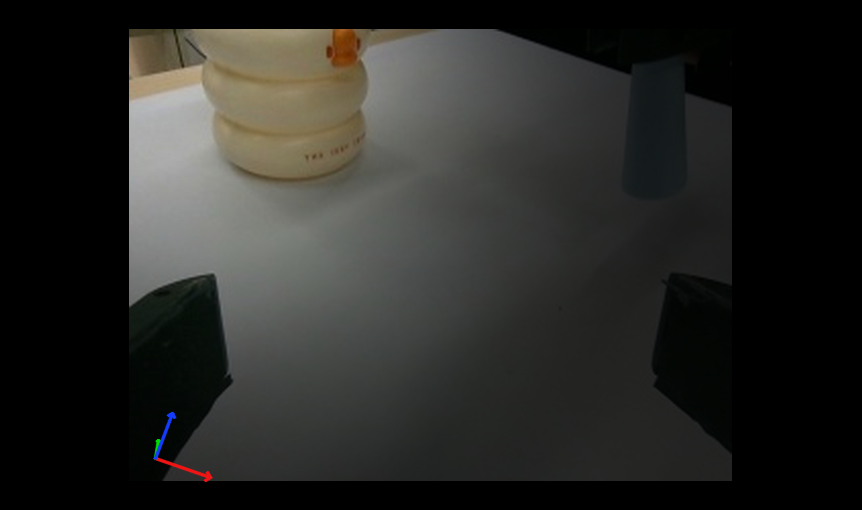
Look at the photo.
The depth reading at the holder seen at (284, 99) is 24.0 cm.
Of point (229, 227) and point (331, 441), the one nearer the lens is point (331, 441).
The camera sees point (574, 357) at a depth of 20.9 cm.
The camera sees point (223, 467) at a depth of 14.8 cm.
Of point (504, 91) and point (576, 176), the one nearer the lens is point (576, 176).
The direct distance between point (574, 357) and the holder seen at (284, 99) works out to 20.2 cm.
